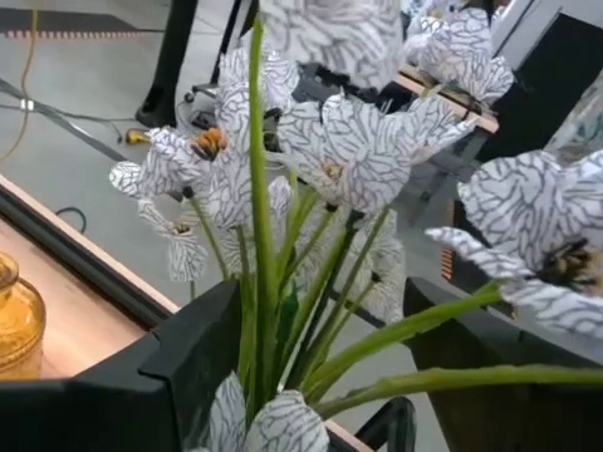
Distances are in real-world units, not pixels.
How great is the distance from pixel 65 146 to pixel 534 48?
379.4cm

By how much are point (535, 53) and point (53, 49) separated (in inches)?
155.23

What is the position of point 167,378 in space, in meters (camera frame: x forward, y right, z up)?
(0.057, -0.019, -0.022)

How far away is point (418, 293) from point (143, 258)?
1756 mm

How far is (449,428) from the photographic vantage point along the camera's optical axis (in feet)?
0.272

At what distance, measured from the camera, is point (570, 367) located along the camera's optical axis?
0.205ft

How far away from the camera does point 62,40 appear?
9.972 feet

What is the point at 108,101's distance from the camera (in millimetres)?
2594

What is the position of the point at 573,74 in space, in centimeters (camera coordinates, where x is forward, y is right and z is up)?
(373.4, 245.4, 136.9)

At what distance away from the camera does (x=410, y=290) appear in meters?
0.104

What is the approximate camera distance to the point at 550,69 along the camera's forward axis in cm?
369.4

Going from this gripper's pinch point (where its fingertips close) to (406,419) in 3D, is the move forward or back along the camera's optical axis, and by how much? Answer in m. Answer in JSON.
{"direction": "forward", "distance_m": 0.264}

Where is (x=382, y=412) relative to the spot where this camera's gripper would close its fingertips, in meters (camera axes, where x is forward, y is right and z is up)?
(0.287, 0.072, -0.163)

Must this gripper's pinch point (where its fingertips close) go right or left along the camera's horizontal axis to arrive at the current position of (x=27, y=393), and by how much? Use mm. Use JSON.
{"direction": "left", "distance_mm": 29}

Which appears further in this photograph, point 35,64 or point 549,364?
point 35,64

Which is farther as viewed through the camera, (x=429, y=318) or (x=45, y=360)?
(x=45, y=360)

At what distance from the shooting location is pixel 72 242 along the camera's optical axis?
0.396m

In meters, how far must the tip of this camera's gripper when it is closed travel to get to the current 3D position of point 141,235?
1.843

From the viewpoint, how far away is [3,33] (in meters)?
2.709

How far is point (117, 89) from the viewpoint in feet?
9.096

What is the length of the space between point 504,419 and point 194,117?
299.4cm

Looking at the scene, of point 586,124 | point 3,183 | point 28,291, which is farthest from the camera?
point 586,124

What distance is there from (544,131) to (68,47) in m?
4.262

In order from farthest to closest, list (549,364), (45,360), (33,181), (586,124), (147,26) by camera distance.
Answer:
(147,26) → (586,124) → (33,181) → (45,360) → (549,364)

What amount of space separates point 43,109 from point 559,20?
13.217 ft

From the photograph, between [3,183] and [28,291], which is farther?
[3,183]

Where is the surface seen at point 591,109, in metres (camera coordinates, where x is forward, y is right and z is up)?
(3.629, 2.536, 1.019)
